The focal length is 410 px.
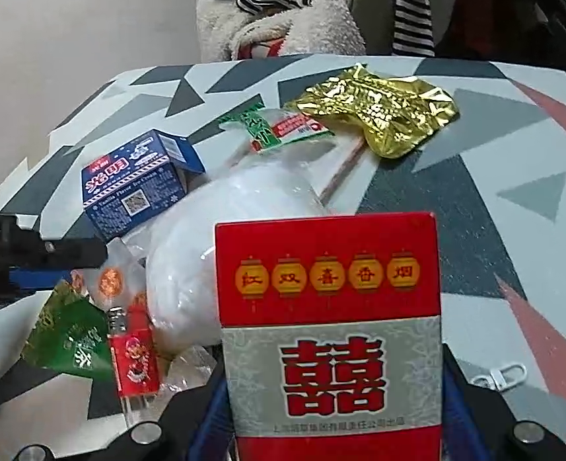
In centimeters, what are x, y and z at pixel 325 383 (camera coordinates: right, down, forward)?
(1.0, 3.7, 9.5)

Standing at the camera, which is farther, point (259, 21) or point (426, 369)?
point (259, 21)

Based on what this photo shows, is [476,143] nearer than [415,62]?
Yes

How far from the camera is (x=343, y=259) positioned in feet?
0.314

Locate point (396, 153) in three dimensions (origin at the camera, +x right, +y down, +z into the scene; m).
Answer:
(0.088, -0.061, 0.308)

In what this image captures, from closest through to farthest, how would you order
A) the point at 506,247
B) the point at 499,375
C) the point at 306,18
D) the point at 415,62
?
the point at 499,375
the point at 506,247
the point at 415,62
the point at 306,18

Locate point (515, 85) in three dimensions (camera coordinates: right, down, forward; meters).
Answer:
(0.243, -0.161, 0.366)

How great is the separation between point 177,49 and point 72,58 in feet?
1.021

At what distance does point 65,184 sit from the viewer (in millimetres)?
437

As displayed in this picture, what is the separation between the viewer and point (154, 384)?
0.622 ft

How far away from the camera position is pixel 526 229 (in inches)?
8.99

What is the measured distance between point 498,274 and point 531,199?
2.98 inches

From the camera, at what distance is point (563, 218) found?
8.89 inches

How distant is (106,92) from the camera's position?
624mm

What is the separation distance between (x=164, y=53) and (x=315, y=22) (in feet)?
2.028

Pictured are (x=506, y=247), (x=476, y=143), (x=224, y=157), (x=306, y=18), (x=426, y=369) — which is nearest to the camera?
(x=426, y=369)

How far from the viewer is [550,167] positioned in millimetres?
264

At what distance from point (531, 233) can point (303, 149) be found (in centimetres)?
18.6

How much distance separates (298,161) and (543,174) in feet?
0.631

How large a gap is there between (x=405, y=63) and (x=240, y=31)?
20.25 inches

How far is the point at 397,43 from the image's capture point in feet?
2.076

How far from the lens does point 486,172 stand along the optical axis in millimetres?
277

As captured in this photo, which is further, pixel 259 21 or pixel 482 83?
pixel 259 21
